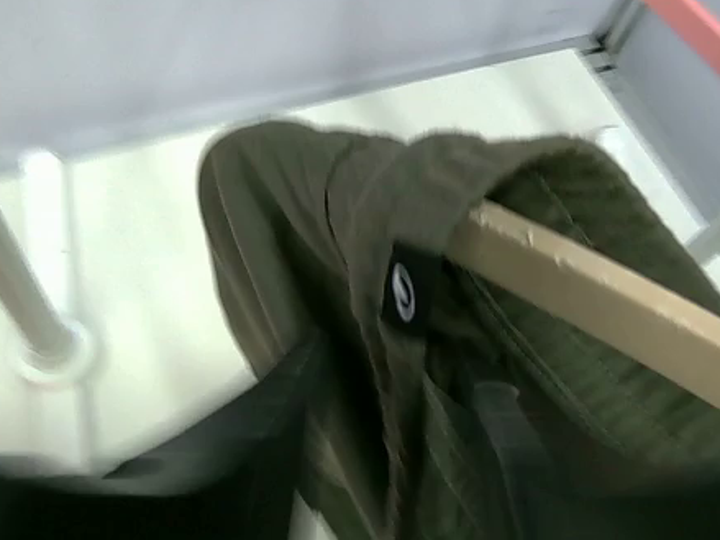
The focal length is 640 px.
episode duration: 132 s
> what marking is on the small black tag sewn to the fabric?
It has a white oval, swirl-like logo.
> What distance separates the waistband cloth located at column 420, row 478 from the camera in metres?
Approximately 0.139 m
> Work out how far the surface at column 494, row 91 is from the camera's viewpoint. Answer in metres.
Approximately 0.707 m
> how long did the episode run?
The episode ran 132 s.
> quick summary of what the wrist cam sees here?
A dark olive garment is draped over a tan bar above a pale surface, with blurry dark gripper fingers at the bottom and a white pole on the left.
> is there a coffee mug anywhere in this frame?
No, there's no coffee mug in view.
> Which sits further from the lens, the surface at column 69, row 33 or the surface at column 668, row 421?
The surface at column 69, row 33
